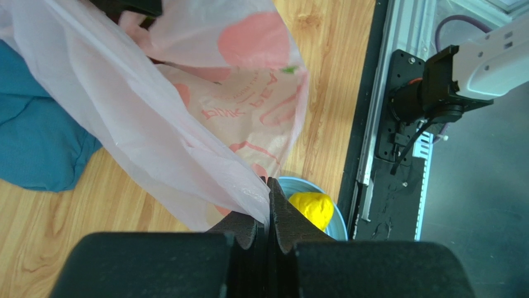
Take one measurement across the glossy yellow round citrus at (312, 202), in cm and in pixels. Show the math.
True span ~ 5.0 cm
Opposite edges: (301, 192), (330, 218)
Span in pixels = sqrt((330 - 301)**2 + (218 - 192)**2) = 39 px
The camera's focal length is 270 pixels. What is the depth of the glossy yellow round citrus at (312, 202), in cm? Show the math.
Depth = focal length * true span / span in pixels = 270 * 5.0 / 39 = 34.6 cm
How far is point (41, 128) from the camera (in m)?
0.284
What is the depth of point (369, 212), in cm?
43.4
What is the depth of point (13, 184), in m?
0.304
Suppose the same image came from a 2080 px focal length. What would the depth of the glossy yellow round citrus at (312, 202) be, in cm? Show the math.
Depth = focal length * true span / span in pixels = 2080 * 5.0 / 39 = 266.7 cm
